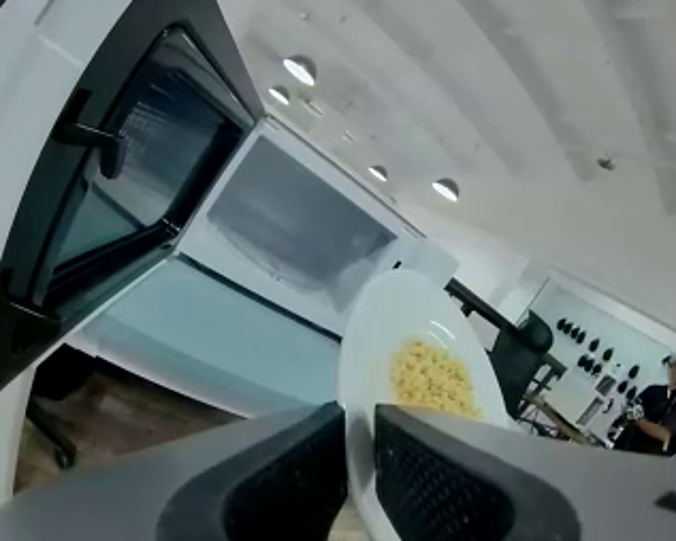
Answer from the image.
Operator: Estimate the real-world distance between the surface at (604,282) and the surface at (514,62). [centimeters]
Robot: 312.0 cm
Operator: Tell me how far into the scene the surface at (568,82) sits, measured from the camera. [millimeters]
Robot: 2655 mm
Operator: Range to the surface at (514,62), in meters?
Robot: 2.948 m
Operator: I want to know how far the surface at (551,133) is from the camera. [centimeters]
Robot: 356.5 cm
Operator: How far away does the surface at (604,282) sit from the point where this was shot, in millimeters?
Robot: 3598 mm
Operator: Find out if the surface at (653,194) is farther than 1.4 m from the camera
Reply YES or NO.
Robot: YES
